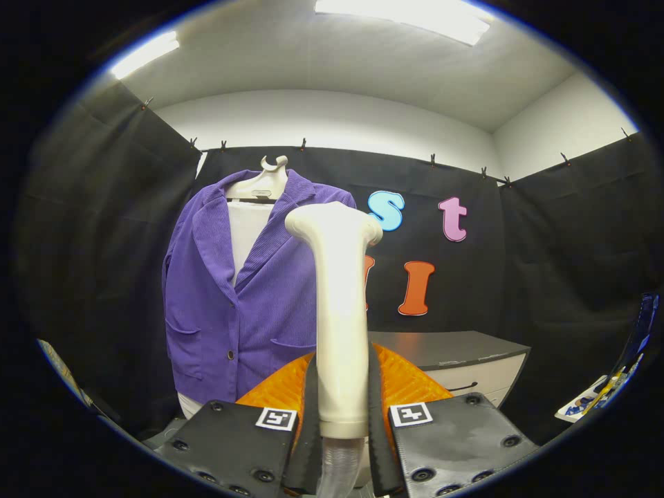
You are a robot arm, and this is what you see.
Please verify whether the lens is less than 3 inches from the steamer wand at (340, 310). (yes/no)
no
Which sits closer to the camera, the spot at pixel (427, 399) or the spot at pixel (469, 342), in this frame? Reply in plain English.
The spot at pixel (427, 399), I think.
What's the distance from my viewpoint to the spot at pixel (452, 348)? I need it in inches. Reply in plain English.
About 20.2 inches.
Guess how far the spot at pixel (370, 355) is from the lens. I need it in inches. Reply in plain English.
I'd say 4.4 inches.
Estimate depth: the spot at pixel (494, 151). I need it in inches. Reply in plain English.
Looks like 71.5 inches.
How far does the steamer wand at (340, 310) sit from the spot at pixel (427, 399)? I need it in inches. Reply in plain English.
~2.8 inches
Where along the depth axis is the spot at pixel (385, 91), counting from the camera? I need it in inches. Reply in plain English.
Somewhere near 72.7 inches.
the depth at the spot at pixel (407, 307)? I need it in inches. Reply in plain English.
It's roughly 41.8 inches from the lens.
